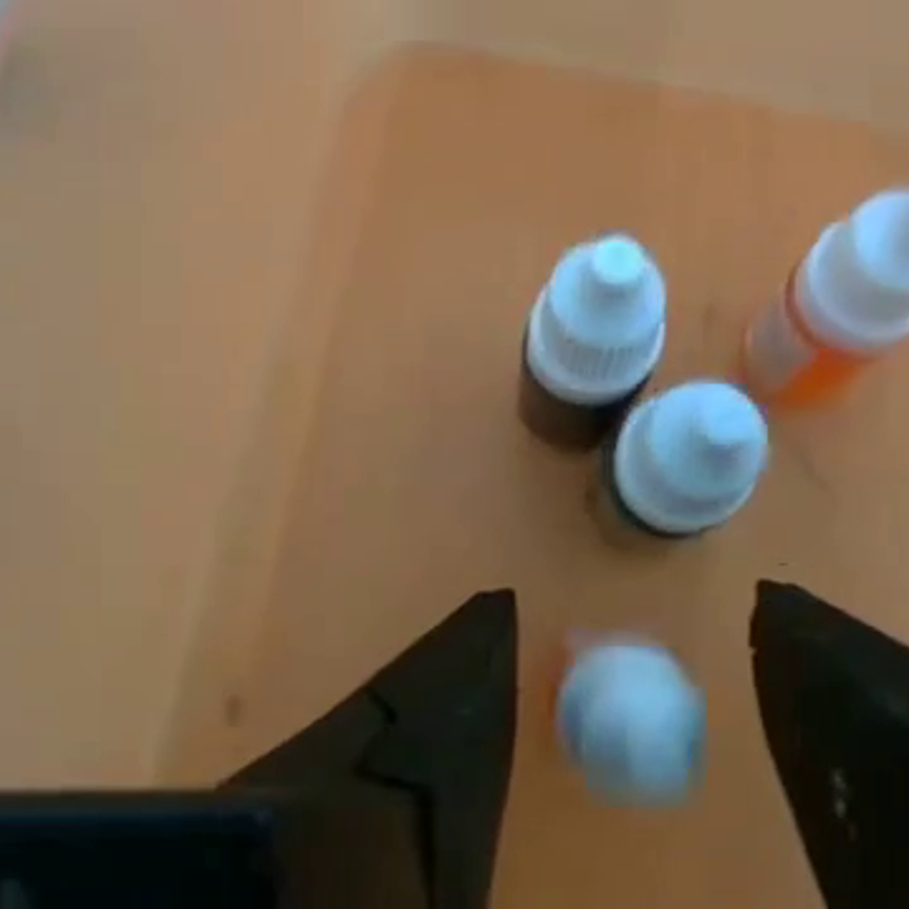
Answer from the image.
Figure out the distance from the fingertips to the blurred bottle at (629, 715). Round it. 2 centimeters.
